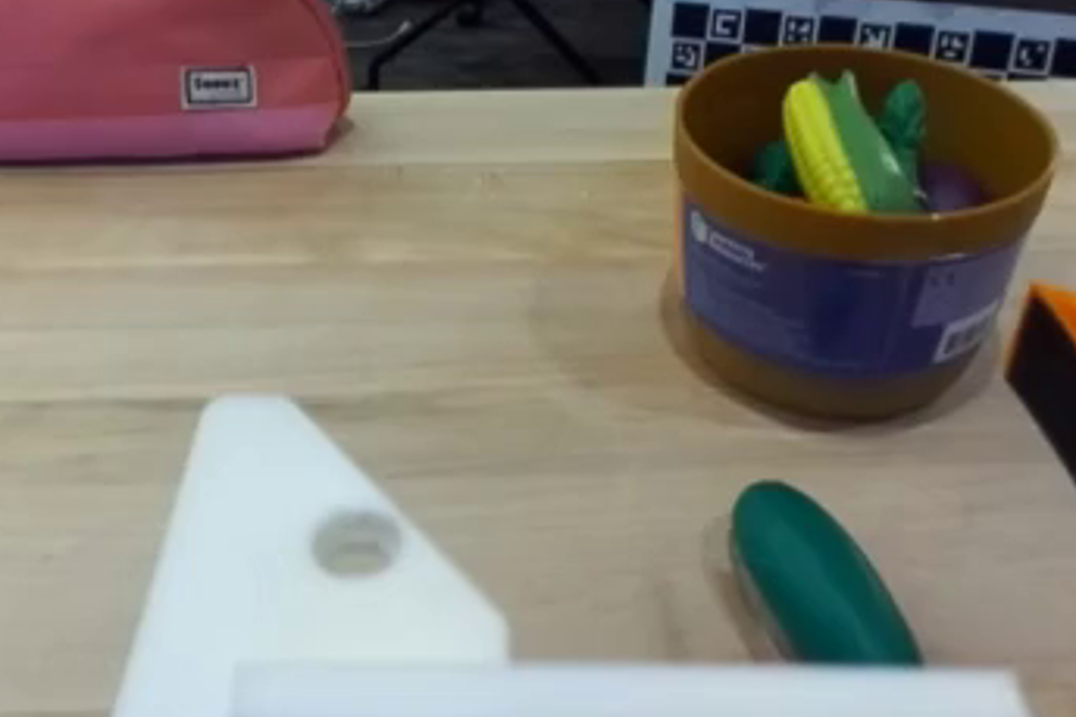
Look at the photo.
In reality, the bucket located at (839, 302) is 11.9 cm wide.
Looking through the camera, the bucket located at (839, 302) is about 39.3 cm away.
